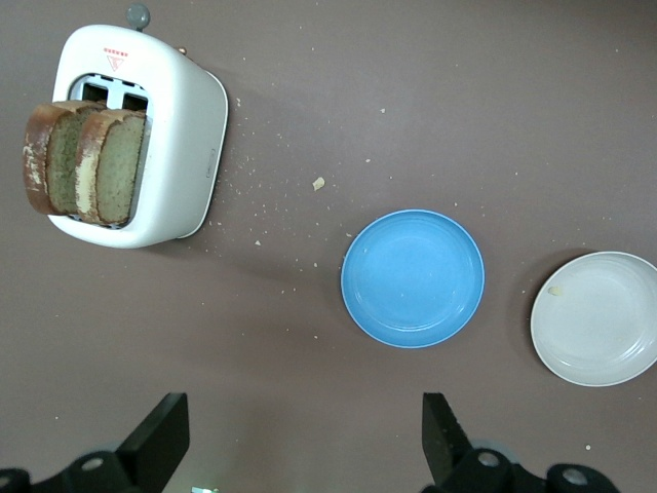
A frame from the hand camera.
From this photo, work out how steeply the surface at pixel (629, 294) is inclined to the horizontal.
15 deg
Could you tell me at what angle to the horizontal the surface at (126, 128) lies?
89 deg
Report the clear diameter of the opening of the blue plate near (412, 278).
187 millimetres
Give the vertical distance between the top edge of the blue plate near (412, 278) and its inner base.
16 millimetres
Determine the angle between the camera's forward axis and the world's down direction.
9 deg
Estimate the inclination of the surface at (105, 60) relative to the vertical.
85 deg
